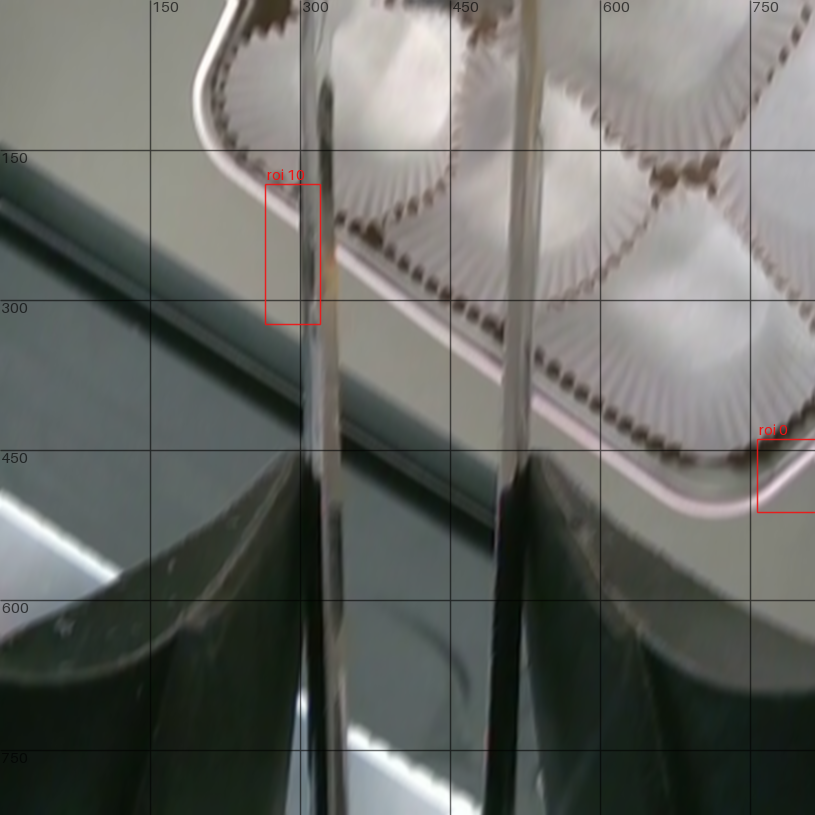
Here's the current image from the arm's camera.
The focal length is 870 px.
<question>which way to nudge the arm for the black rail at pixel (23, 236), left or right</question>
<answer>Left.</answer>
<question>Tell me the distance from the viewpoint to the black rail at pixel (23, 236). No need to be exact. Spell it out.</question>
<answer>Thirteen inches.</answer>
